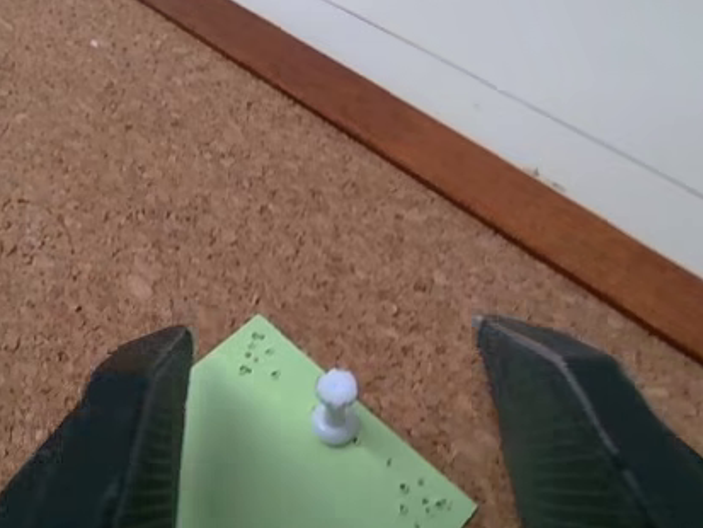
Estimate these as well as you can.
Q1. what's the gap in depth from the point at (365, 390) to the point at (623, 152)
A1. 6.5 centimetres

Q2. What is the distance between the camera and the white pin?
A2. 10.4 centimetres

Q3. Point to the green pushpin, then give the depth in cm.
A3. This image doesn't seem to have a green pushpin in it.

